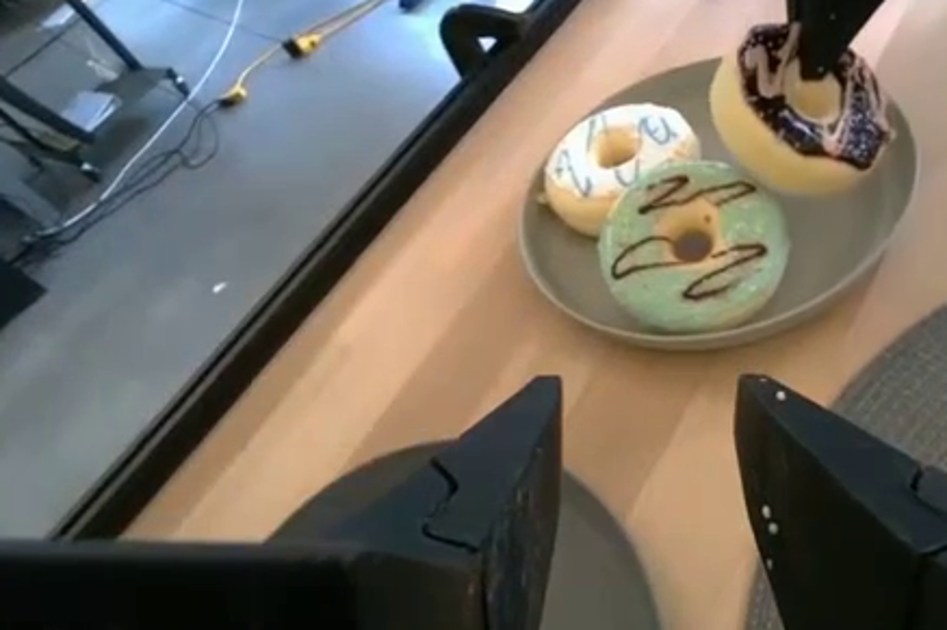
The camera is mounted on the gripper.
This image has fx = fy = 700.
(1) If this photo were printed on thin paper and held up to a light, would the chocolate-iced donut at <802, 128> look to the right or left of the white donut at <629, 139> when seen from the front?
Solution: Right
(2) Suppose two copies of the chocolate-iced donut at <802, 128> slid sideways at the same speed in opposite directions. Which way, left or right, is the one that exits the photo first going?
Solution: Right
